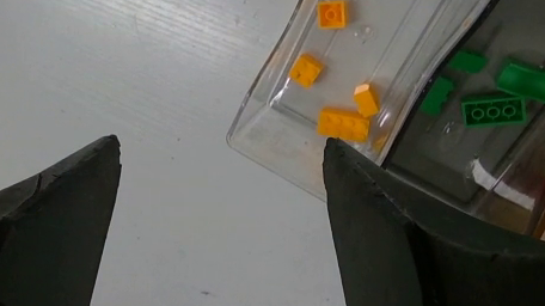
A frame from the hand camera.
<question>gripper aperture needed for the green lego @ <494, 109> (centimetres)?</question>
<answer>approx. 1.8 cm</answer>
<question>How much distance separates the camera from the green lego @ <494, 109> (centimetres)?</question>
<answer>approx. 26.6 cm</answer>
